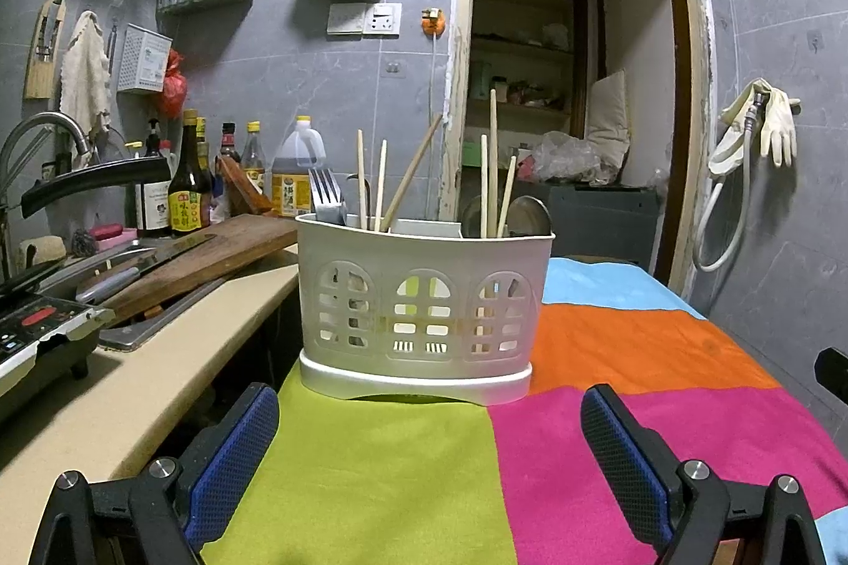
<question>Does the white plastic utensil caddy at (424, 308) measure less than 40 cm from side to side? Return a boolean.</question>
<answer>True</answer>
<question>Estimate depth: the metal spoon at (530, 216). Measure in centimetres. Leave out the unit.</question>
<answer>28.2</answer>
<question>Estimate the camera's range to the beige counter at (111, 407). Measure in centimetres. Leave out the unit.</question>
<answer>19.6</answer>
<question>How far is the metal spoon at (530, 216) to the white plastic utensil caddy at (424, 308), in centimetres? Leave out the unit.</question>
<answer>10.9</answer>
<question>Which sits further from the lens, the knife at (116, 283) or the white plastic utensil caddy at (424, 308)?</question>
<answer>knife</answer>
<question>How far is the knife at (116, 283) away from the fork at (325, 198), in centimetres? Leave out the unit.</question>
<answer>34.9</answer>
